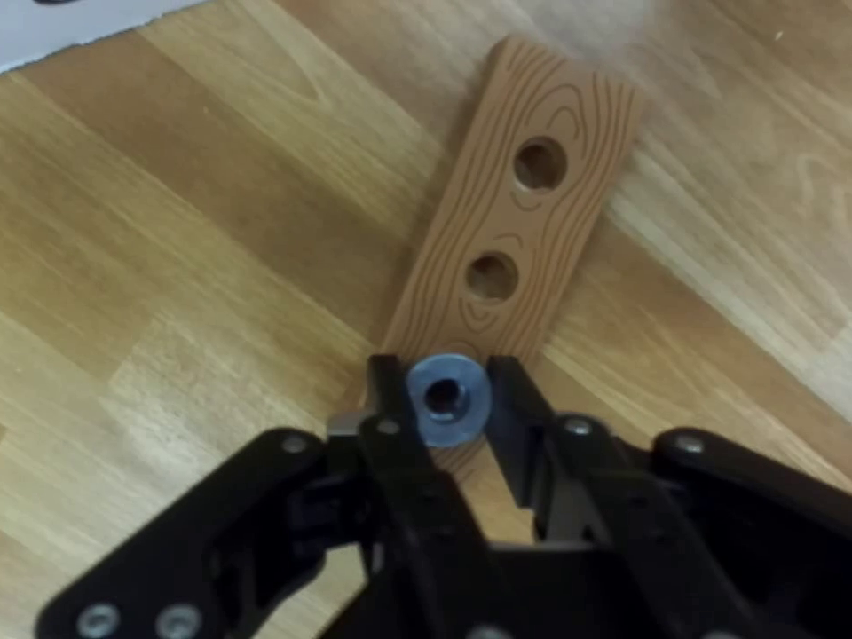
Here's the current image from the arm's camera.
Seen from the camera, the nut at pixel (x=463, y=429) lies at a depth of 17.1 cm.
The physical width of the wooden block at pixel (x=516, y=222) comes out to 4.0 cm.
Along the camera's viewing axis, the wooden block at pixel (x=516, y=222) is 17.1 cm out.
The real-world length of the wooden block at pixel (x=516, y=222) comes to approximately 7.9 cm.
